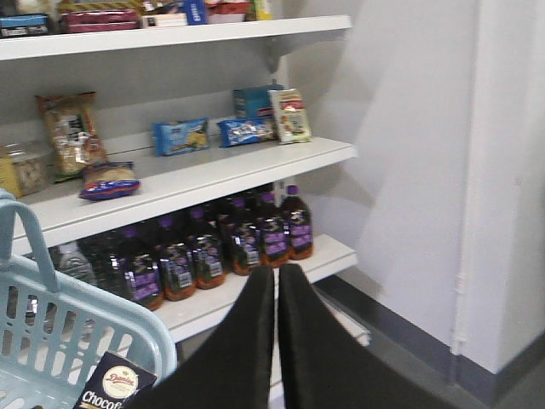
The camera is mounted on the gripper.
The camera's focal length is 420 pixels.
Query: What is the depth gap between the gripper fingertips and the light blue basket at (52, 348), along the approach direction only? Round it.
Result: 18 cm
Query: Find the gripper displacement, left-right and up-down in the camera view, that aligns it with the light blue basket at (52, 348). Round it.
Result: Left: 18 cm and down: 18 cm
